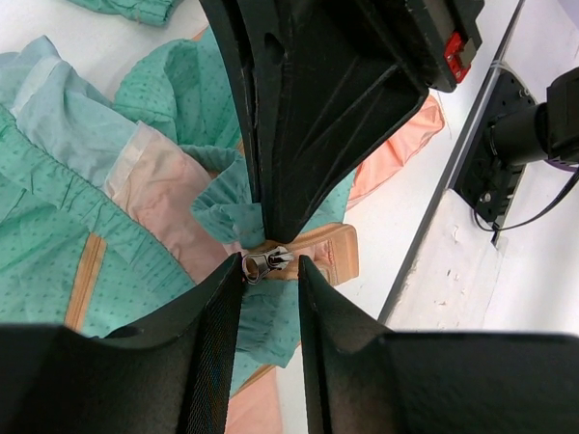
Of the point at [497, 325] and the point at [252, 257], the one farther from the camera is the point at [497, 325].
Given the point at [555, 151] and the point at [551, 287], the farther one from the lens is the point at [551, 287].
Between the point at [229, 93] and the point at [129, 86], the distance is 6.3 centimeters.
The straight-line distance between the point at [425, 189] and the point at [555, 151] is 13.2 centimeters.
